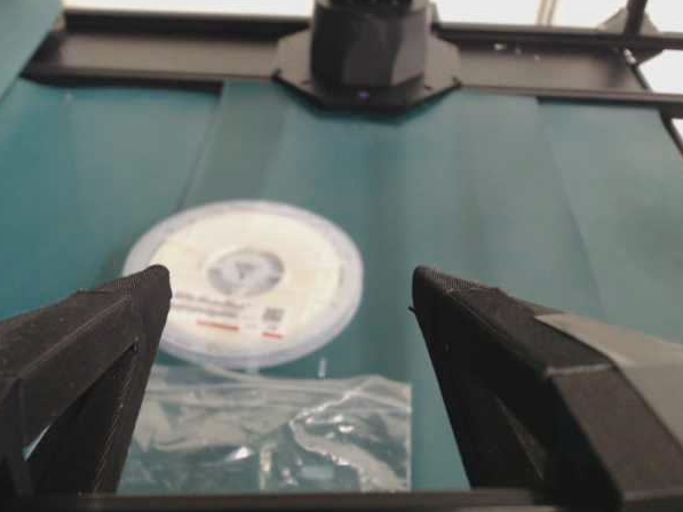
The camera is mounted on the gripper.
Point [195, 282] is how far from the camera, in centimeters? ~48.1 centimeters
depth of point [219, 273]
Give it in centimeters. ~48.9 centimeters
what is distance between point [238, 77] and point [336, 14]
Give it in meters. ~0.124 meters
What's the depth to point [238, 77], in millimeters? ~715 millimeters
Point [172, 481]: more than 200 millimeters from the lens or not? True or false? True
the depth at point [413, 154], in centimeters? ~61.8 centimeters
